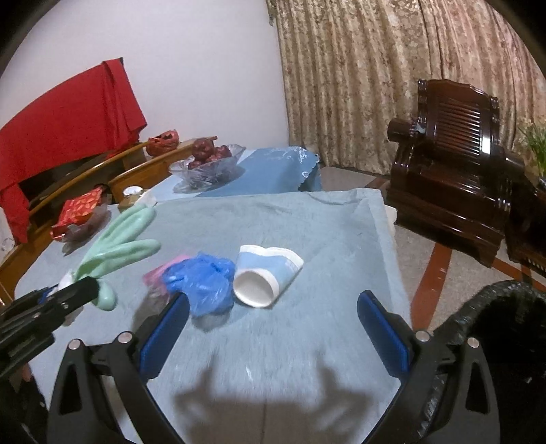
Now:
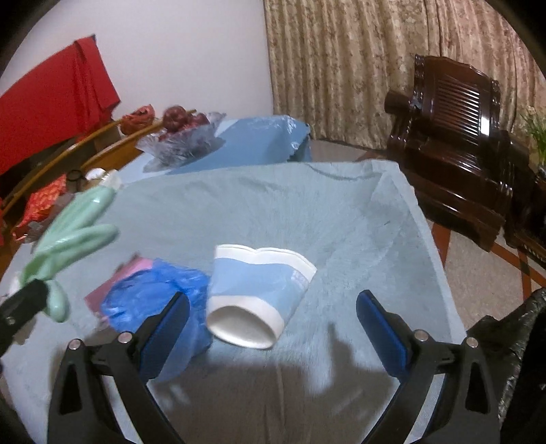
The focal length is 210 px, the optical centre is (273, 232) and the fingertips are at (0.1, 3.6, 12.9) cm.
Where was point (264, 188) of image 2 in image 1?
[275, 210]
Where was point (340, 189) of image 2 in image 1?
[329, 211]
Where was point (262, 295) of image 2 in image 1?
[268, 269]
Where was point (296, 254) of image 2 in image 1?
[291, 251]
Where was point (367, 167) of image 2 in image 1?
[352, 194]
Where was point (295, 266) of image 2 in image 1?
[289, 258]
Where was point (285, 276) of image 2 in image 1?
[282, 262]
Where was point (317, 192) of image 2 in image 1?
[312, 213]
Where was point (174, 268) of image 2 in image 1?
[212, 257]
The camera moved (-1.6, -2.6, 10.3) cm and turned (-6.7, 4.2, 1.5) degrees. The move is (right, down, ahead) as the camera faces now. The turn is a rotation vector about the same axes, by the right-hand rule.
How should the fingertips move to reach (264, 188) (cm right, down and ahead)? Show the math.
Match in image 1: (275, 210)
Lens distortion: small
Without the rotation = (275, 210) rotated by (6.7, -4.2, -1.5) degrees = (259, 185)
Parallax in x = 259 - 264 = -5 px, too small to triangulate
Estimated depth ≈ 29.1 cm
Right of the camera = (x - centre x) × depth / focal length = (264 - 273) × 29.1 / 210 = -1.2 cm
Down from the camera = (y - centre y) × depth / focal length = (188 - 232) × 29.1 / 210 = -6.1 cm
Offset = (right, down, depth) - fingertips = (-1.2, -6.1, 29.1) - (0.1, 3.6, 12.9) = (-1.3, -9.7, 16.2) cm
Between the fingers? no
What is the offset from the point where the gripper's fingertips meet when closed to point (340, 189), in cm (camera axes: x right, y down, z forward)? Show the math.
Match in image 1: (329, 211)
Lens distortion: too large to triangulate
Estimated depth ≈ 26.9 cm
Right of the camera ≈ 9.0 cm
Down from the camera ≈ -5.9 cm
Offset = (right, down, depth) - fingertips = (9.0, -5.9, 26.9) - (0.1, 3.6, 12.9) = (8.9, -9.5, 14.0) cm
Between the fingers? no
